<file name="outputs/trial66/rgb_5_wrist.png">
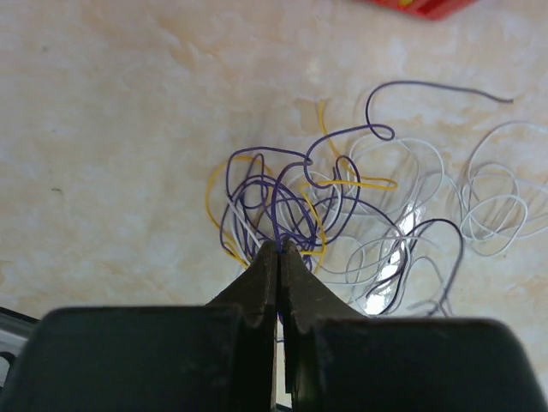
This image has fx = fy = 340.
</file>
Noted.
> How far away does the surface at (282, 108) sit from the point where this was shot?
262mm.
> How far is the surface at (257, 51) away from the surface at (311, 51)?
42mm.
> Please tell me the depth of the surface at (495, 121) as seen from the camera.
261mm.
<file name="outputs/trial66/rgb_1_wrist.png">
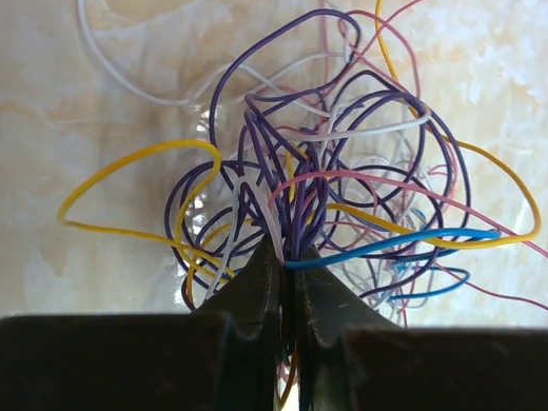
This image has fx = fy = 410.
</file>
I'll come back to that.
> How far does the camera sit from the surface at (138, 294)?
172mm.
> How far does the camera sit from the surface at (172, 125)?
161mm.
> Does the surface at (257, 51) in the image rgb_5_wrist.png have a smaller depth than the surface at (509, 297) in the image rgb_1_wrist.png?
Yes.
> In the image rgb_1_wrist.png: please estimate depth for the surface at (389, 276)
262mm.
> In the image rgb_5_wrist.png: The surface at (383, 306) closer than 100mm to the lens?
No.
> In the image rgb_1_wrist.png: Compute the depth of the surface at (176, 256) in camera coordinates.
175mm.
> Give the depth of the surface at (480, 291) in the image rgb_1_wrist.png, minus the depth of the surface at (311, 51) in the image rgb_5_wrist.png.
76mm.
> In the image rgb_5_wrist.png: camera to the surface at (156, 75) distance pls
261mm.
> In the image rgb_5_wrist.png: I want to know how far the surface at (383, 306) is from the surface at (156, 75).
263mm.
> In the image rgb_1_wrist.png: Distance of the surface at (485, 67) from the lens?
262mm.
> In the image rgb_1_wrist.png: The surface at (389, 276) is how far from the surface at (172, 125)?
170mm.
